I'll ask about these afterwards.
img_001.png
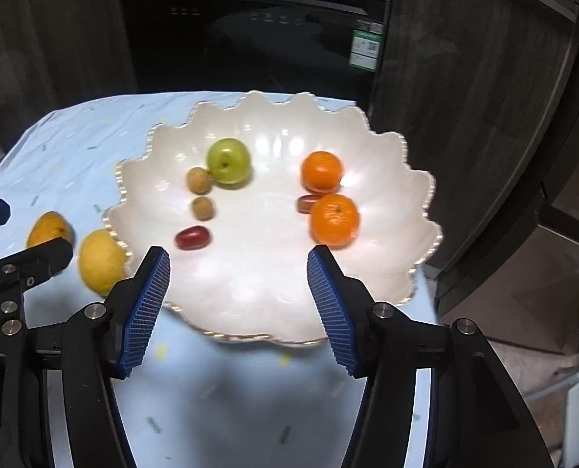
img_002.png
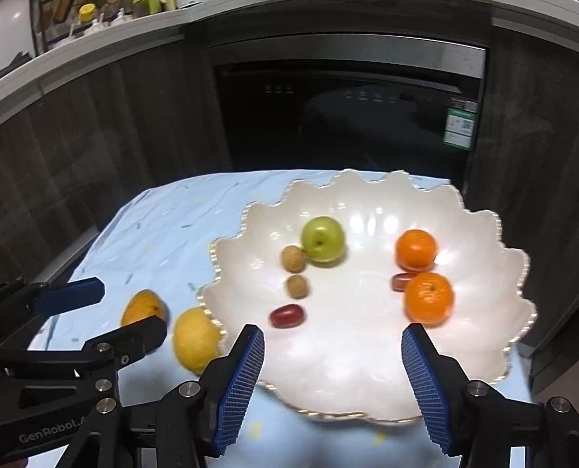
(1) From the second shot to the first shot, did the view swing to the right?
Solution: Yes.
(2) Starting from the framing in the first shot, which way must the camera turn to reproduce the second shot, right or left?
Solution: Left.
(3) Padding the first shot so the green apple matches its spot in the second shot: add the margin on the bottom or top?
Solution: Top.
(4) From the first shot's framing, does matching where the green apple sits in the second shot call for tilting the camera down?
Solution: No.
